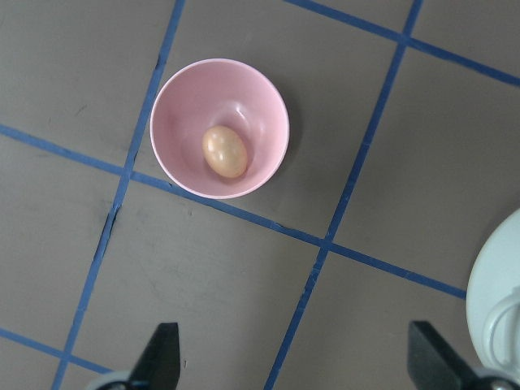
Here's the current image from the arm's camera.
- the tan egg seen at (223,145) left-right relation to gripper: Left.
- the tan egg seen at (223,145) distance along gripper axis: 230 mm.
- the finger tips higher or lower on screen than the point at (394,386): Higher.
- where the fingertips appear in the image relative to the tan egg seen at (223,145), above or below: Below.
